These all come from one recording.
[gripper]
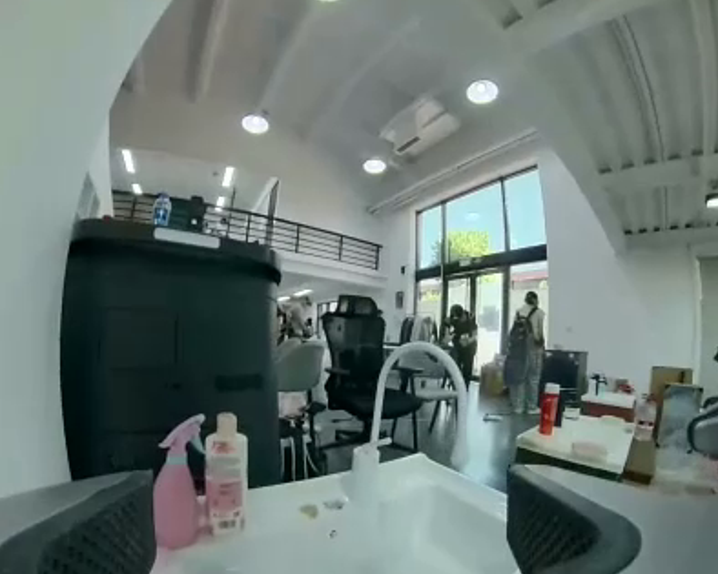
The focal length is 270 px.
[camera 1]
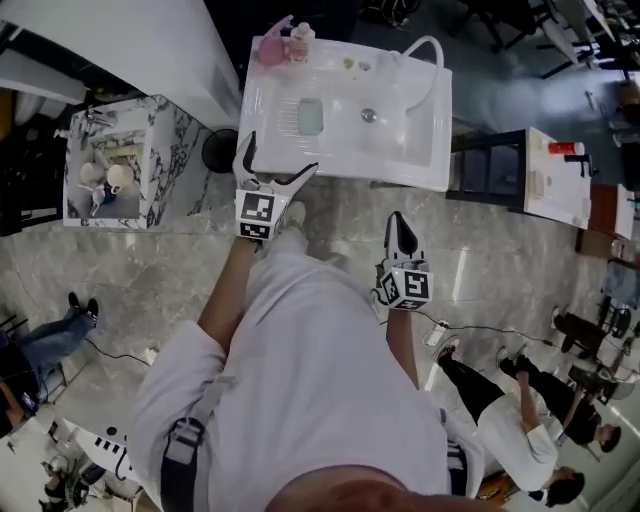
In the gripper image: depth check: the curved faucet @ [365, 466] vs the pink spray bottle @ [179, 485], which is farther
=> The curved faucet
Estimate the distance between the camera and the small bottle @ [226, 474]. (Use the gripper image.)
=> 0.32 meters
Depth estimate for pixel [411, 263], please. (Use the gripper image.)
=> 6.94 meters
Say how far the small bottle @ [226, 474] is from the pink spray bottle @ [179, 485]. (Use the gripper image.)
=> 0.08 meters
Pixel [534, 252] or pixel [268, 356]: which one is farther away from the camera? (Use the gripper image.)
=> Pixel [534, 252]
